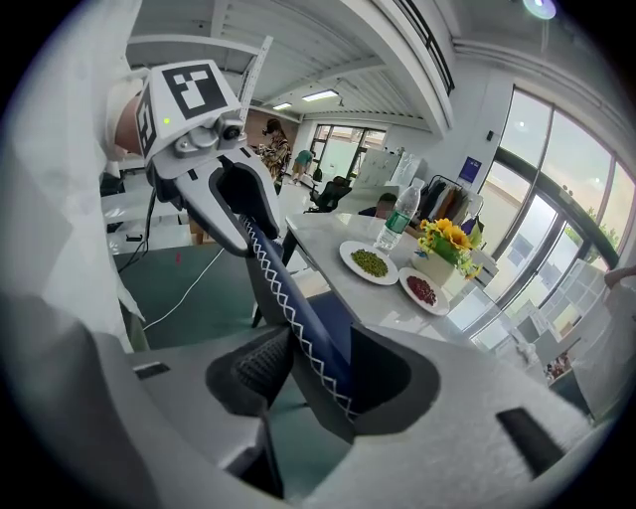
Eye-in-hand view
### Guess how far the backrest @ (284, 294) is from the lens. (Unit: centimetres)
Maybe 10.4 centimetres.

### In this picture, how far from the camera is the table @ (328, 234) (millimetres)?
Maybe 422 millimetres.

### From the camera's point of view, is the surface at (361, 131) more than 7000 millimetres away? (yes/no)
no

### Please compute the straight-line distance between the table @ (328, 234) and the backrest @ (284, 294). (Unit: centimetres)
roughly 33.1 centimetres

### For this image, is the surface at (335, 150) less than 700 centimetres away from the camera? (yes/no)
yes

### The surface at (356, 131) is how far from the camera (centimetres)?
The camera is 388.1 centimetres from the surface at (356, 131).

